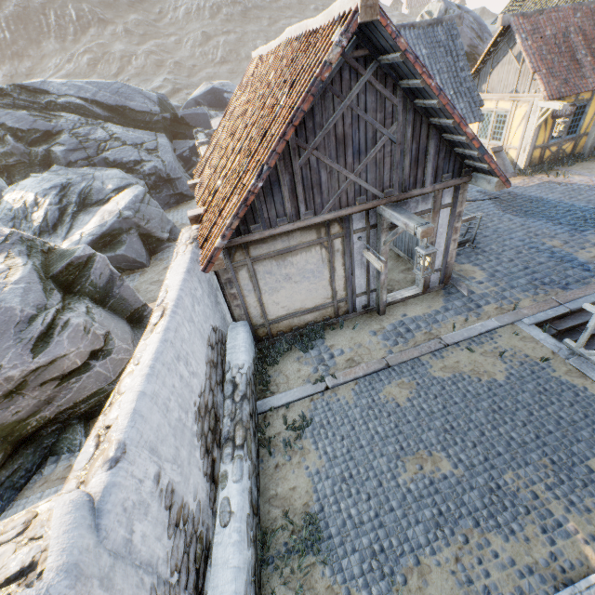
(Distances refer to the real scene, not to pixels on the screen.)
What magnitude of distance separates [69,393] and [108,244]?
7.35 metres

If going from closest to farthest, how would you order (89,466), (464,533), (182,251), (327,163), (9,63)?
1. (89,466)
2. (464,533)
3. (327,163)
4. (182,251)
5. (9,63)

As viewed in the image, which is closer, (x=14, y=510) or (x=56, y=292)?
(x=14, y=510)

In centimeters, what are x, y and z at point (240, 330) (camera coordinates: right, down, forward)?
(-128, 74, 668)

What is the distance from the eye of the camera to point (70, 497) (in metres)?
2.14

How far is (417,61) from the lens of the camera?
4.19 meters

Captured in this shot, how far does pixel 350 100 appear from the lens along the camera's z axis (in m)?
4.79

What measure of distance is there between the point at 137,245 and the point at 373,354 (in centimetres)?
1018

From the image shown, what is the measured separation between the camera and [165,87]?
46688 millimetres

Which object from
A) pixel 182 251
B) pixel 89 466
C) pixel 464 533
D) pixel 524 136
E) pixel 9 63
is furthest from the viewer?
pixel 9 63

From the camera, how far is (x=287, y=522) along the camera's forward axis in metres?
4.54

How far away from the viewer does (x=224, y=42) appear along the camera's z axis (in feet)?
197

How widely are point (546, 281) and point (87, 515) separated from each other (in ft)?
33.3

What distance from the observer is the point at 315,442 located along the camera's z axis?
544 centimetres

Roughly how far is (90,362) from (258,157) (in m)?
5.25

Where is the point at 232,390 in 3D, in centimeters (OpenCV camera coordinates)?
(-120, 172, 552)

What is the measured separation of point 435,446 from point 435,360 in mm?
1929

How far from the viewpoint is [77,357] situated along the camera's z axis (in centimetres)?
575

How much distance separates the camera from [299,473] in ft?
16.6

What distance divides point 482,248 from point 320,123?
24.2 ft

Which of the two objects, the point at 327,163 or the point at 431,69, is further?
the point at 431,69

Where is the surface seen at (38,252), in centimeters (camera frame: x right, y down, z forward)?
(-640, -111, 736)

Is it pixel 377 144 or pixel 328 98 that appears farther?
pixel 377 144
